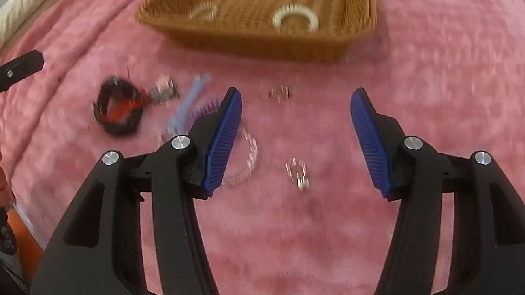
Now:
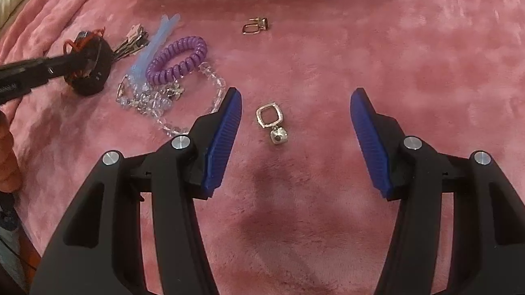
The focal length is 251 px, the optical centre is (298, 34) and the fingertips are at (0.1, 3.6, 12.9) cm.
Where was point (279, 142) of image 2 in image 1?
[304, 189]
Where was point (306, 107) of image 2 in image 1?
[323, 164]
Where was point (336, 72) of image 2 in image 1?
[345, 137]
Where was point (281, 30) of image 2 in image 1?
[302, 98]
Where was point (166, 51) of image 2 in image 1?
[201, 109]
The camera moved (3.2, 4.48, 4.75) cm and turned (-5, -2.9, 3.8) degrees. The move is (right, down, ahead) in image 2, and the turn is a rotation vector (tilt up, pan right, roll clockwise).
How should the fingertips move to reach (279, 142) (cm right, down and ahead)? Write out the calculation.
Same point in image 1: (304, 189)
Lens distortion: too large to triangulate
Estimated depth ~ 13.0 cm
Right of the camera ~ -1.0 cm
Down from the camera ~ 6.0 cm
From the fingertips = (right, down, depth) - fingertips = (-1.0, 6.0, 13.0) - (0.1, 3.6, 12.9) = (-1.1, 2.4, 0.1) cm
Would the fingertips close on that exact spot? no
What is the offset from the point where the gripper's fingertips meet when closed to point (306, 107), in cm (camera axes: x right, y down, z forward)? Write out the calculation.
Same point in image 1: (323, 164)
Lens distortion: too large to triangulate
Estimated depth ~ 14.5 cm
Right of the camera ~ 0.5 cm
Down from the camera ~ 4.4 cm
From the fingertips = (right, down, depth) - fingertips = (0.5, 4.4, 14.5) - (0.1, 3.6, 12.9) = (0.4, 0.8, 1.6) cm
Would the fingertips close on that exact spot? maybe
